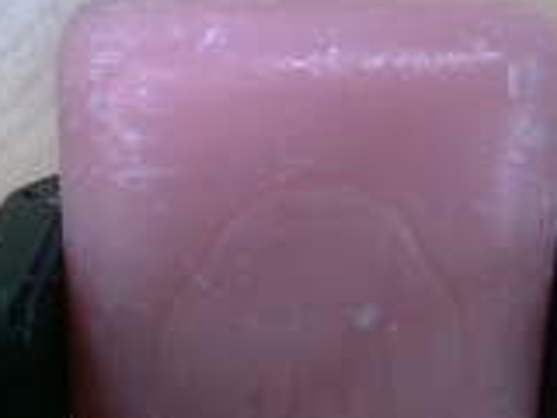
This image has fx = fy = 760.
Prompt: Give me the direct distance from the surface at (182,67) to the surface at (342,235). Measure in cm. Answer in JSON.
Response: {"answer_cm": 2.2}

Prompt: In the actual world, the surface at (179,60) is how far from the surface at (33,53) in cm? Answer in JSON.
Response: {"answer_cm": 6.4}

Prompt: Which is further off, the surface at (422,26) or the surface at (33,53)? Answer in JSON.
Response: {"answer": "surface at (33,53)"}

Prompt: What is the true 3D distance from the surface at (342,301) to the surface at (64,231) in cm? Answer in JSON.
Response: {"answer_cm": 3.0}

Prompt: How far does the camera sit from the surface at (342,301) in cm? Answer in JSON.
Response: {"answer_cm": 7.5}

